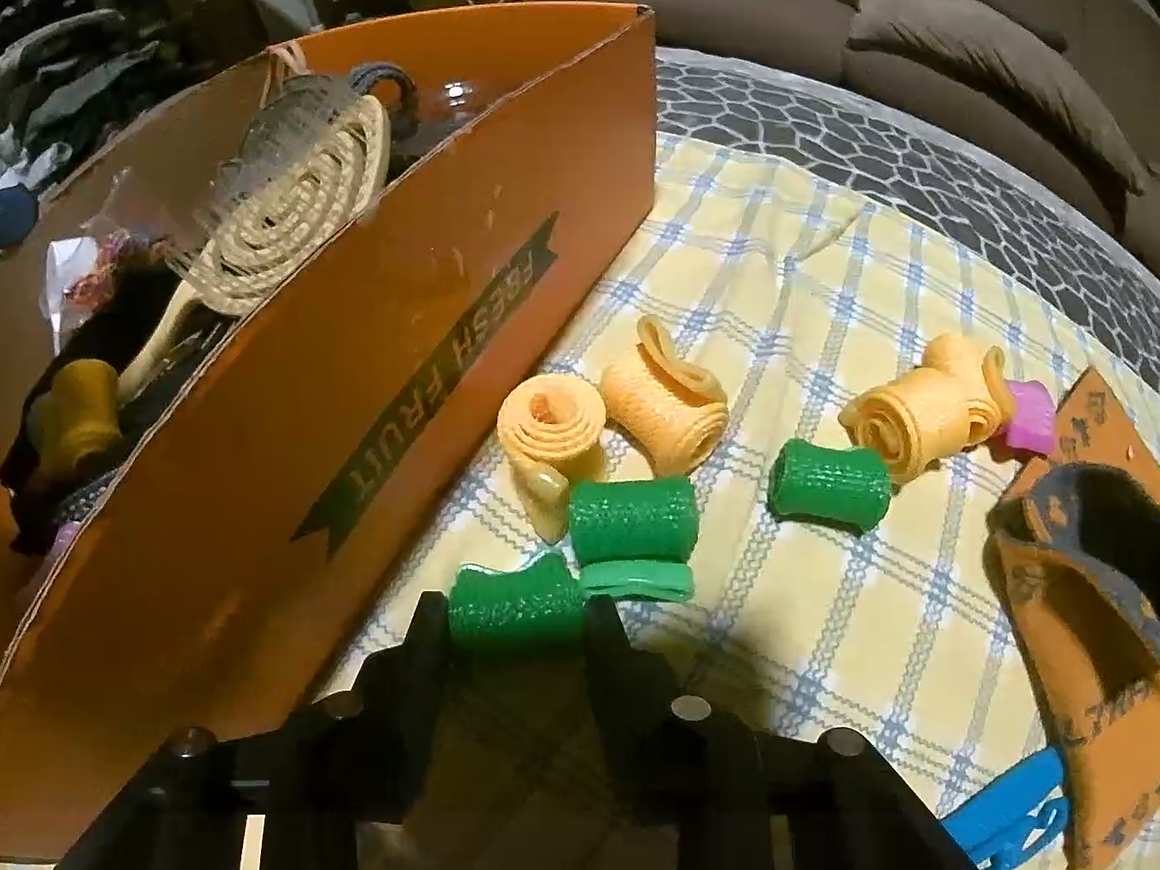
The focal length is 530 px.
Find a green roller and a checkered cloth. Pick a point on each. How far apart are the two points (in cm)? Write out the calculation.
Green roller: at (513, 607), depth ≈ 11.0 cm
Checkered cloth: at (809, 647), depth ≈ 11.1 cm
Difference across the image ≈ 7.5 cm
Depth difference = 11.1 - 11.0 = 0.1 cm
Distance = √(difference across the image² + depth difference²) = √(7.5² + 0.1²) = 7.5 cm
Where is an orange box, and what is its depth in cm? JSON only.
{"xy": [323, 417], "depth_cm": 8.0}
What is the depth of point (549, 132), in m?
0.101
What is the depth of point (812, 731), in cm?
10.0
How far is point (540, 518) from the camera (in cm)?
13.0
